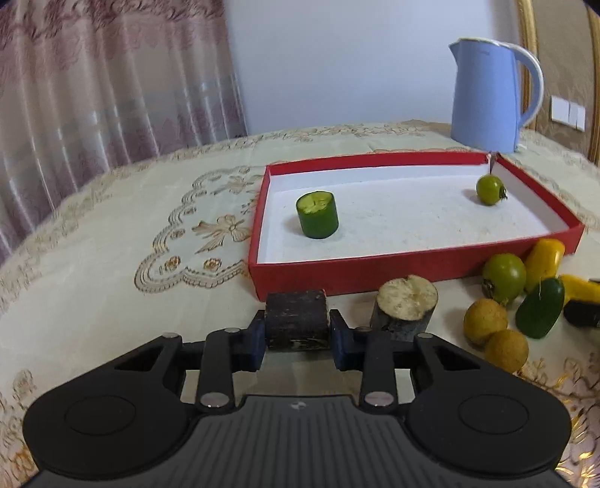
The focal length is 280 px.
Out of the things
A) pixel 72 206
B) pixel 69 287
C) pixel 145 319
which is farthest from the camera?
pixel 72 206

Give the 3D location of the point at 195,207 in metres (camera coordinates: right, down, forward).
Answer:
(-0.128, -0.053, 0.333)

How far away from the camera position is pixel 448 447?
4.1 centimetres

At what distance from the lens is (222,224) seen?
287mm

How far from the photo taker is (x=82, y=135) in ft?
2.029

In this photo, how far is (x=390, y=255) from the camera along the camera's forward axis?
16.4cm

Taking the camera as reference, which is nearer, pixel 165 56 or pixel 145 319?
pixel 145 319

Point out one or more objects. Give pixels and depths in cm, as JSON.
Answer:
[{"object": "dark chunk", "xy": [297, 323], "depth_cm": 13.1}, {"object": "tray", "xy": [375, 268], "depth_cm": 17.1}, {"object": "pale-topped stump", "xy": [407, 306], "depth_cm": 13.7}]

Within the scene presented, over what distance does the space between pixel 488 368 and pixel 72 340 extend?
0.268 meters

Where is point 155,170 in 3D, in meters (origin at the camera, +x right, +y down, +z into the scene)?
(-0.291, -0.162, 0.506)

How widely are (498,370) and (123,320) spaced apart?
0.235 meters

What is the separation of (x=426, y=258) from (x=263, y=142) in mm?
452

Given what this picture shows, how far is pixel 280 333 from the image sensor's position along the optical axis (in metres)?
0.132

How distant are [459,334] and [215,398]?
147mm

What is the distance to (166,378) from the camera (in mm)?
68

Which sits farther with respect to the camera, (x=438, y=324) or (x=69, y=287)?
(x=69, y=287)

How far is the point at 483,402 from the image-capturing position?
5.1 centimetres

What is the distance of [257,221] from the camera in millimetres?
221
